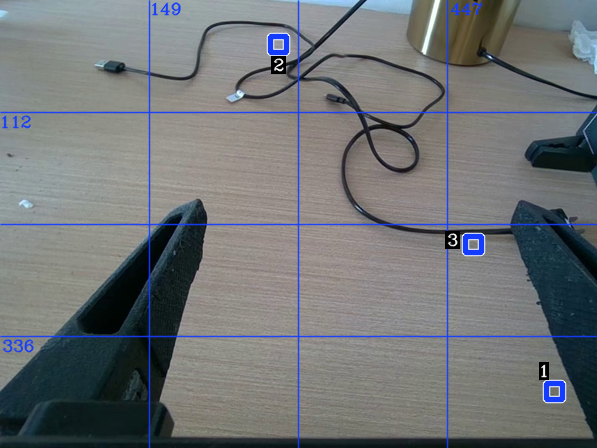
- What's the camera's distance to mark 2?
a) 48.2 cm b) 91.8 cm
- a
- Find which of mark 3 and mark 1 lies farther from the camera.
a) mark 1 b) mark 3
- b
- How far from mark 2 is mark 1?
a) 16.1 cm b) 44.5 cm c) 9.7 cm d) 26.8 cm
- b
